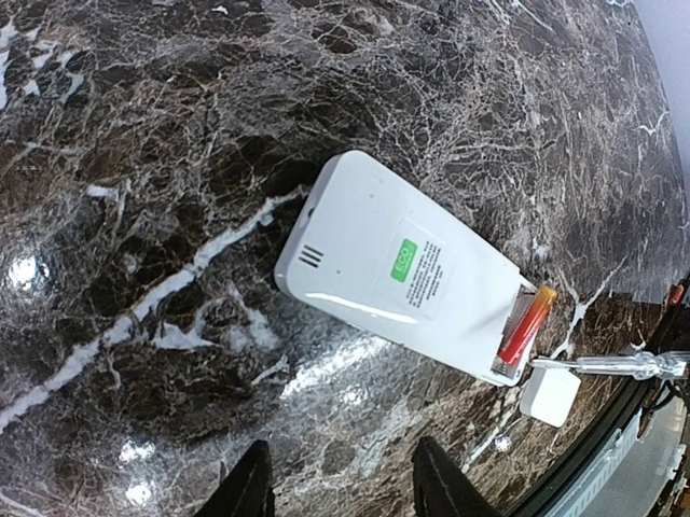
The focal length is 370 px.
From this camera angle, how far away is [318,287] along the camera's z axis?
116 millimetres

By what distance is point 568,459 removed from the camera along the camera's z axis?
0.751ft

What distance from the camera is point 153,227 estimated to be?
0.110m

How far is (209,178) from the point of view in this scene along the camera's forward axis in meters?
0.118

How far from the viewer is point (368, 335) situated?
14.4 cm

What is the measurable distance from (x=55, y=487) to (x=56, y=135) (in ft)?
0.419

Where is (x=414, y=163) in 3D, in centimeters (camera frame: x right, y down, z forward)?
(3.4, -4.1, 15.2)

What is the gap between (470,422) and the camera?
0.567ft

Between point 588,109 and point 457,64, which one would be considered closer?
point 457,64

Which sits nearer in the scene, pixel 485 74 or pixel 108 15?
pixel 108 15

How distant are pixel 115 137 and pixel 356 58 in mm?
99

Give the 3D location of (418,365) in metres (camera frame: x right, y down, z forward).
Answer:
(0.037, 0.047, 0.156)

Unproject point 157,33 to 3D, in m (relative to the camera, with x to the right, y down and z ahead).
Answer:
(-0.064, -0.082, 0.106)

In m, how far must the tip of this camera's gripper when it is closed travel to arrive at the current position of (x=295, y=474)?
0.056

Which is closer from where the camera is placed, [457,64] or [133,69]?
[133,69]

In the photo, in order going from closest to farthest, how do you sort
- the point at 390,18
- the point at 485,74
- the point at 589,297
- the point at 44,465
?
1. the point at 44,465
2. the point at 390,18
3. the point at 485,74
4. the point at 589,297

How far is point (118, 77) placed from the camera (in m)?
0.101

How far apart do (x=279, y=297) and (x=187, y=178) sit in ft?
0.172

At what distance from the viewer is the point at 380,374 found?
14.8cm

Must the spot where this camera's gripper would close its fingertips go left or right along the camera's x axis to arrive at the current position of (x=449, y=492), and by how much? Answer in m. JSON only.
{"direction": "right", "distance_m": 0.021}

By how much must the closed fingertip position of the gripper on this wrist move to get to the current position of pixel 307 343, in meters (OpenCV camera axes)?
(-0.013, -0.023, 0.042)

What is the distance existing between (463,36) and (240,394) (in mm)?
201

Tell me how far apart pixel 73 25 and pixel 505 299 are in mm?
210

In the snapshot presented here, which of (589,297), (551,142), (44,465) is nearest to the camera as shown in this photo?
(44,465)

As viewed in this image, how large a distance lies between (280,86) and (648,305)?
39.8cm

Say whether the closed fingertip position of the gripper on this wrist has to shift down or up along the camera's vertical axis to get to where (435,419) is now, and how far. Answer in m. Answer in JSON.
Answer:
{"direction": "down", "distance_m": 0.022}

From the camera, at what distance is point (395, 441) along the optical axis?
0.501 ft
